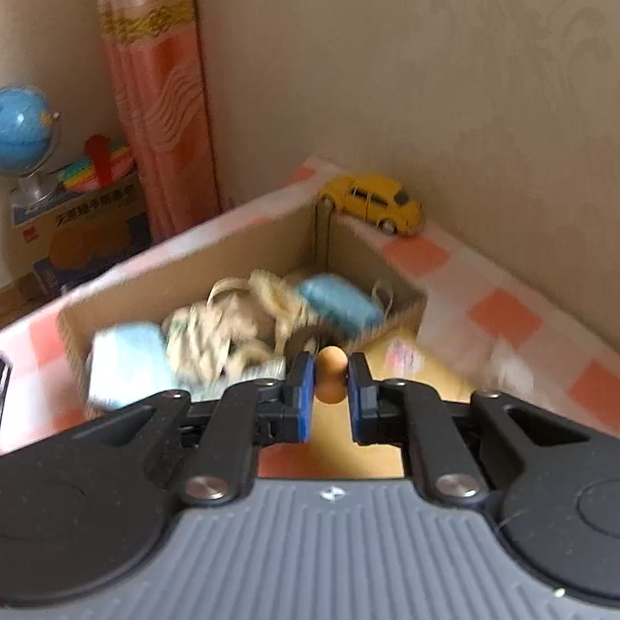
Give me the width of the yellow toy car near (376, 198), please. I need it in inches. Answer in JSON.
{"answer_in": 2.0}

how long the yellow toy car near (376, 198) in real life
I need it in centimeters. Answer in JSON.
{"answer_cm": 11.0}

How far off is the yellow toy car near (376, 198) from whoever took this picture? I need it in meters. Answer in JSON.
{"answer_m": 0.430}

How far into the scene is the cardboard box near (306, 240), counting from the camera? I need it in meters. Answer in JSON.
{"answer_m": 0.369}

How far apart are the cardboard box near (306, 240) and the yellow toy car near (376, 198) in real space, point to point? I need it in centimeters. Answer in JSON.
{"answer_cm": 10.2}

